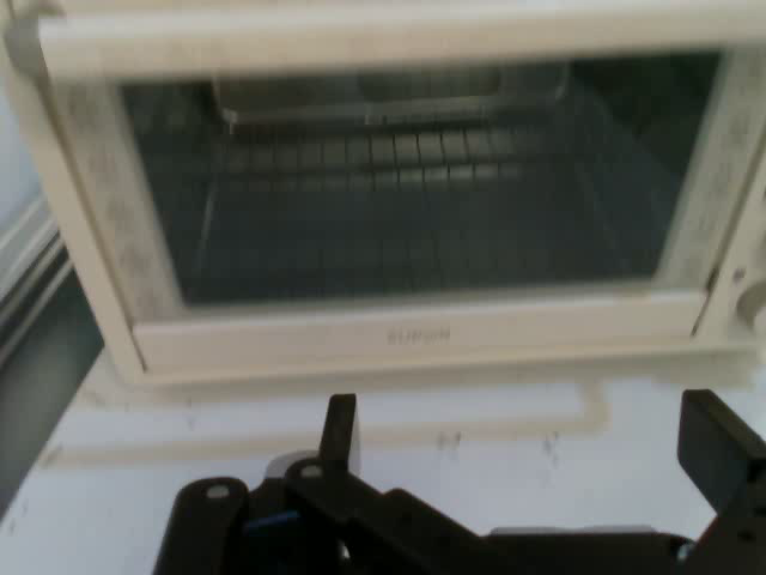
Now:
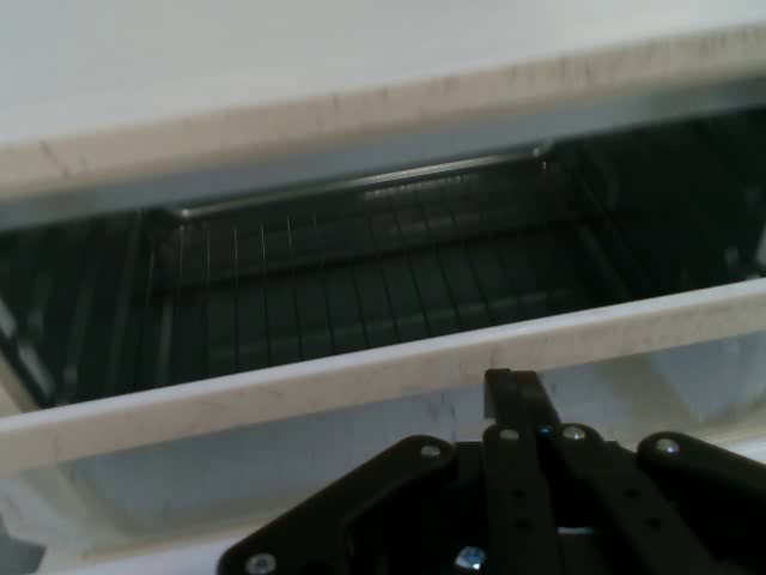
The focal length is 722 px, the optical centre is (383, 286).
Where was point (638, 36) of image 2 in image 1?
out of view
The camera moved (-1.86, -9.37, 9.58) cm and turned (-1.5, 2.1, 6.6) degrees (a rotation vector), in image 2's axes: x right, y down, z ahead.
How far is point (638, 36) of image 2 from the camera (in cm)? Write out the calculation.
Match in image 1: out of view, so can't triangulate
Estimated depth ≈ 25.9 cm
